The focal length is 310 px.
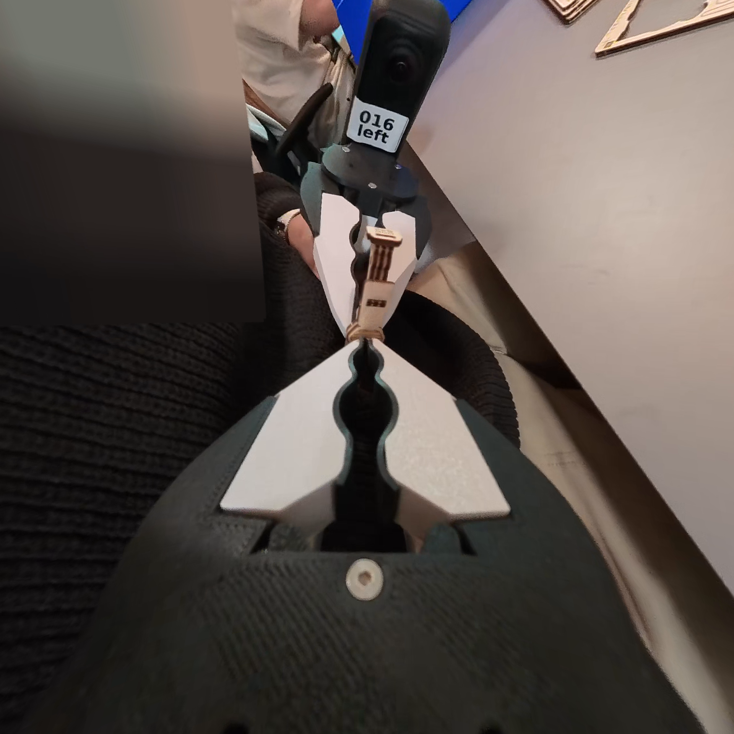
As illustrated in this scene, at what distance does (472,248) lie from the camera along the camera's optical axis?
13.20 inches

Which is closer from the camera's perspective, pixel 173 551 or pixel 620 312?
pixel 173 551

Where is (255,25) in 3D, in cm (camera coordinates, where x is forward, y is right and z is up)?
(69.0, -25.0, 76.5)

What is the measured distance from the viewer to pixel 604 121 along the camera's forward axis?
181mm

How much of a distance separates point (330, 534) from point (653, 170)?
24.6cm

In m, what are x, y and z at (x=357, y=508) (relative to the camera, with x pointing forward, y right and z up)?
(0.173, -0.005, -0.080)

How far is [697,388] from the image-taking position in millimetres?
114

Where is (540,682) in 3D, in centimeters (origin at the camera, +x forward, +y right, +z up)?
(4.0, 2.3, -4.1)

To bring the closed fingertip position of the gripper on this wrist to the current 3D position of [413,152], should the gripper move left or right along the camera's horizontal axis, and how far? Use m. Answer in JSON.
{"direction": "right", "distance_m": 0.053}

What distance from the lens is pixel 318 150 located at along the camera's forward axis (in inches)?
39.02

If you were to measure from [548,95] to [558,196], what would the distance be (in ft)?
0.324

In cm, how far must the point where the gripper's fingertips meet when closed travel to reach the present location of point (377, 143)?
16.9

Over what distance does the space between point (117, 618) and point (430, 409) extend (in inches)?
3.01

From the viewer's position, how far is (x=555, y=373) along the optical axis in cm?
25.1

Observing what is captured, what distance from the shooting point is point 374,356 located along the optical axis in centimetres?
12.2

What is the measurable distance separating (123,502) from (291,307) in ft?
0.459

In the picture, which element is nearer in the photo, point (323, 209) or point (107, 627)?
point (107, 627)

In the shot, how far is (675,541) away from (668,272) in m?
0.134

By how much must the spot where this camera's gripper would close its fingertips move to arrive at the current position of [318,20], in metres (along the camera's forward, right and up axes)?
(0.586, -0.116, 0.816)

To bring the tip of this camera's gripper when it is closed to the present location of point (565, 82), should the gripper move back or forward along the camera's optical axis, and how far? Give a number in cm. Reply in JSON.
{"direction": "forward", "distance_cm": 6.0}

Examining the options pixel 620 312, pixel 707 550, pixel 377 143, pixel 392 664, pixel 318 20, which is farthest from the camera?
pixel 318 20

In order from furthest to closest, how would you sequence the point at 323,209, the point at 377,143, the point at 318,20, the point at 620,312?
1. the point at 318,20
2. the point at 377,143
3. the point at 323,209
4. the point at 620,312

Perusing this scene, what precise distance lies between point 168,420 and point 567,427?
0.233 meters

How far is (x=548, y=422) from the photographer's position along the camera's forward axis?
0.713 feet

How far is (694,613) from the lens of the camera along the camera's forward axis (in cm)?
14.7

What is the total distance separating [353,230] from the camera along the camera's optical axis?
0.194 meters
